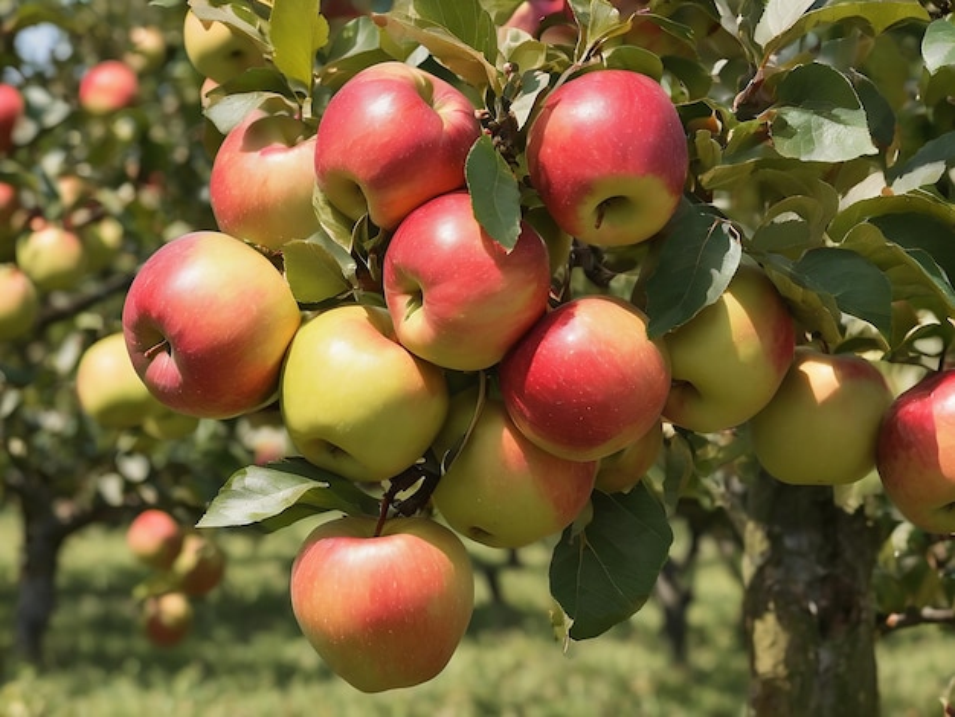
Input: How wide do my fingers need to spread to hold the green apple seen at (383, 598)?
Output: 7.7 centimetres
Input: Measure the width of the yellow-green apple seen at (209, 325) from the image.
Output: 8.0 centimetres
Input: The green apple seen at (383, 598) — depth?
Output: 71.0 centimetres
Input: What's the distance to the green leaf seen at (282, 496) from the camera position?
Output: 71.4 centimetres
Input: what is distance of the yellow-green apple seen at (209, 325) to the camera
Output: 72.0 centimetres
